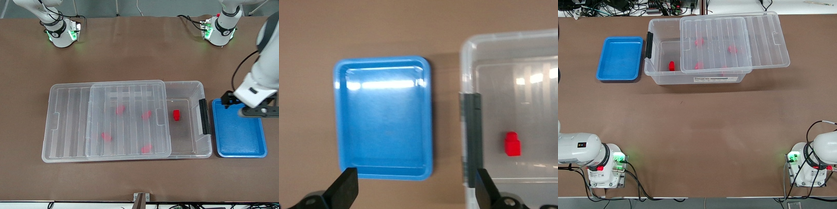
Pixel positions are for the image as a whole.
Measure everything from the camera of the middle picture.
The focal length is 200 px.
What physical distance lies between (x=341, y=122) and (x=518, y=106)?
483 millimetres

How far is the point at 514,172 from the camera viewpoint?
52.6cm

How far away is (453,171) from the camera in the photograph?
0.555m

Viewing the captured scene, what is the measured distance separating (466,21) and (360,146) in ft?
1.490

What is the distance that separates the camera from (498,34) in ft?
1.148

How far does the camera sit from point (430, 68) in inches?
21.26

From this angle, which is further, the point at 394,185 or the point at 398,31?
the point at 394,185

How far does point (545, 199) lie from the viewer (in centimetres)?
51.9

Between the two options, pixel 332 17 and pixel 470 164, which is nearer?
pixel 470 164

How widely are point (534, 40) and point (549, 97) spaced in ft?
0.645

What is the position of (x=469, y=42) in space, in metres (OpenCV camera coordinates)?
(0.093, -0.112, 0.358)

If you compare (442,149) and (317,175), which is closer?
(442,149)

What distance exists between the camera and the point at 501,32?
50.2 cm

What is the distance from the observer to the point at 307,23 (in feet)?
1.925

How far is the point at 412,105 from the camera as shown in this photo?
557 millimetres

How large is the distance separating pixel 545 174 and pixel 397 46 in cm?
52.4

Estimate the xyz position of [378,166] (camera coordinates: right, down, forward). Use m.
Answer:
(-0.117, 0.181, 0.591)
